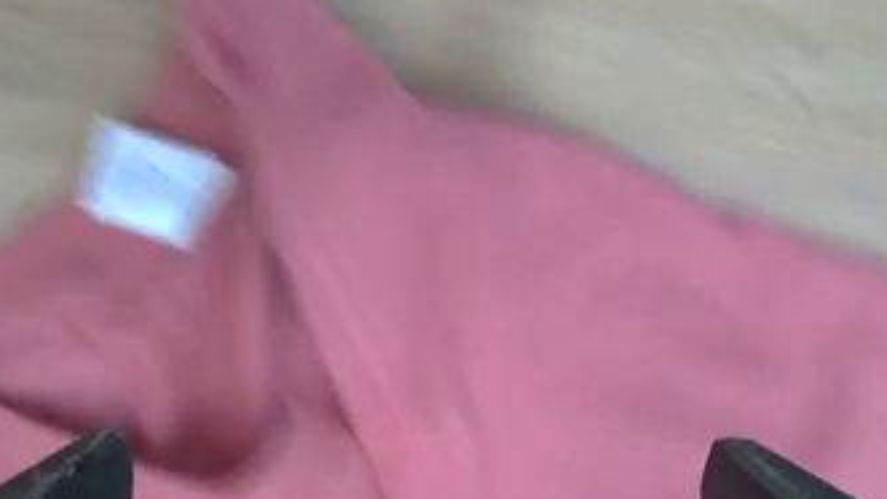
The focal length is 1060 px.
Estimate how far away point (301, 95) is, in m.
0.29
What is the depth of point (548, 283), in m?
0.32
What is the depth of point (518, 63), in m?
0.30
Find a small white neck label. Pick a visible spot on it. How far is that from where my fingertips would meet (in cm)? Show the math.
Where the fingertips would meet: pixel (426, 457), depth ≈ 14.9 cm
Small white neck label: pixel (156, 178), depth ≈ 29.1 cm
Ahead = object depth − fingertip depth = 29.1 − 14.9 = 14.2 cm
Right of the fingertips ≈ -7.8 cm
Down from the fingertips ≈ -6.0 cm
Total distance = √(ahead² + right² + down²) = √(14.2² + (-7.8)² + (-6.0)²) = 17.3 cm
